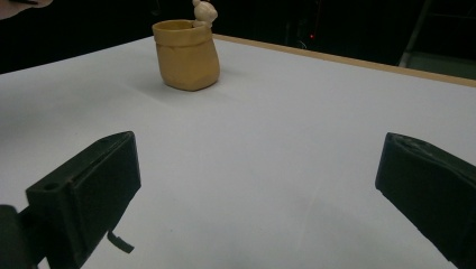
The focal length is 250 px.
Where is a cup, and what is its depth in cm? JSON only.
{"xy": [185, 54], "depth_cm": 30.2}
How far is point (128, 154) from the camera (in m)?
0.08
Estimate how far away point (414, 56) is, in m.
1.37
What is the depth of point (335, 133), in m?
0.24
